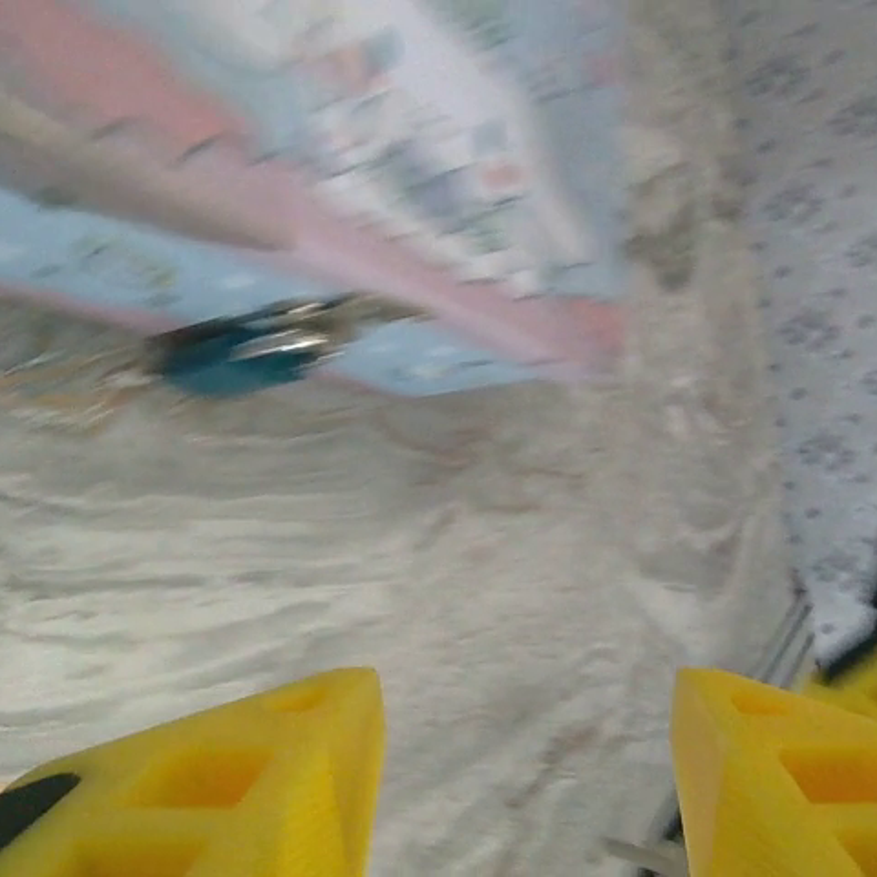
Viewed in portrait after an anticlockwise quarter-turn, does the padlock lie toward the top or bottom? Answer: Bottom.
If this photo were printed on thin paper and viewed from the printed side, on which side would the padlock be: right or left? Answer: Left.
